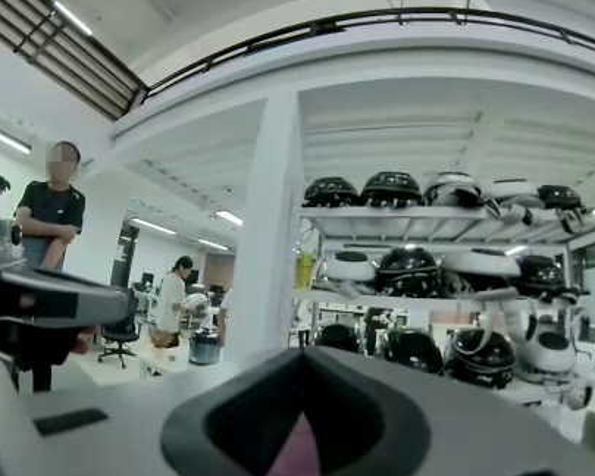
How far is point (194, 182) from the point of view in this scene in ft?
10.59

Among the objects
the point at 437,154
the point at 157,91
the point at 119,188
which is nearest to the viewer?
the point at 437,154

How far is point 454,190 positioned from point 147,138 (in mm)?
2485

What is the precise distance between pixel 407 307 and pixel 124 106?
387.1cm

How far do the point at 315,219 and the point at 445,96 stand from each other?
1.12 meters

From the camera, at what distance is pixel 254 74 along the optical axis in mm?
1405

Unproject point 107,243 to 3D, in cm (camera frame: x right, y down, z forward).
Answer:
(-324.0, 10.0, 315.5)

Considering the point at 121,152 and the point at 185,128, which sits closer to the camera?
the point at 185,128

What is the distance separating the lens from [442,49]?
0.97 metres

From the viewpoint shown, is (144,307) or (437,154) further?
(144,307)

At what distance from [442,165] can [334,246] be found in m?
1.62

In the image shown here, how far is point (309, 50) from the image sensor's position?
3.914ft

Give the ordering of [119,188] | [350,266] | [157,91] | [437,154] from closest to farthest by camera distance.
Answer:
1. [350,266]
2. [437,154]
3. [157,91]
4. [119,188]

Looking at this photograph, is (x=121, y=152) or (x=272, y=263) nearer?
(x=272, y=263)

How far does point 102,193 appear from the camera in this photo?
9.743 feet

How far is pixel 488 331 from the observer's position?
689mm

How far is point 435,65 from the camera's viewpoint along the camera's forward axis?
38.02 inches

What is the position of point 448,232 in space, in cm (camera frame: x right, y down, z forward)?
(95.0, -2.9, 122.6)

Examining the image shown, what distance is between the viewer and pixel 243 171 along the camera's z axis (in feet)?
9.02

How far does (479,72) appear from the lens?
2.831 ft

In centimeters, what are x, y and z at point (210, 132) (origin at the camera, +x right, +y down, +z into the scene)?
(-74.0, -88.7, 171.3)

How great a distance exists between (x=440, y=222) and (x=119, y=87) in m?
3.98

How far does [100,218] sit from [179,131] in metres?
2.65
